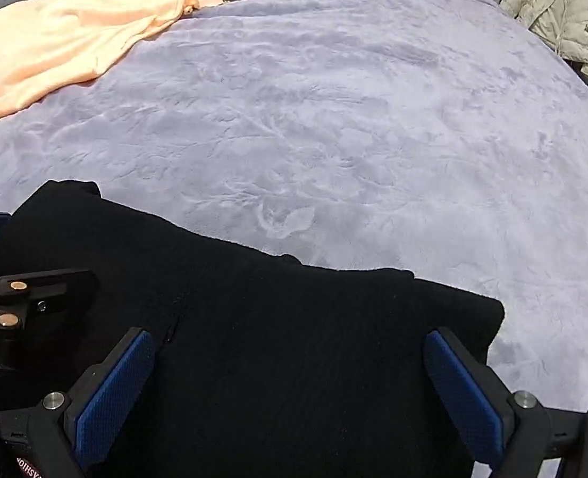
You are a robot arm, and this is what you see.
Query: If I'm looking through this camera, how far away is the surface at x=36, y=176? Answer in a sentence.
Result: It's about 240 mm away.
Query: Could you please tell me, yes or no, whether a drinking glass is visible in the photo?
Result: No, there isn't one.
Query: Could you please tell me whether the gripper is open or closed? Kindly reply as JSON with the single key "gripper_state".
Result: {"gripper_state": "open"}
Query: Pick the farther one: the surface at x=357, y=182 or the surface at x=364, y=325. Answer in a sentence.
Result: That would be the surface at x=357, y=182.
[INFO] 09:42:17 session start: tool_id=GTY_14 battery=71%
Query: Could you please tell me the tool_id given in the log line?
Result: GTY_14
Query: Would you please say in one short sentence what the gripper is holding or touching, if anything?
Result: The gripper's fingers are on either side of some black fabric, but they do not appear to be clamped on it.
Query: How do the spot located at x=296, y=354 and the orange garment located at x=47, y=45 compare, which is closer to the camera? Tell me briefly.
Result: Should be the spot located at x=296, y=354.
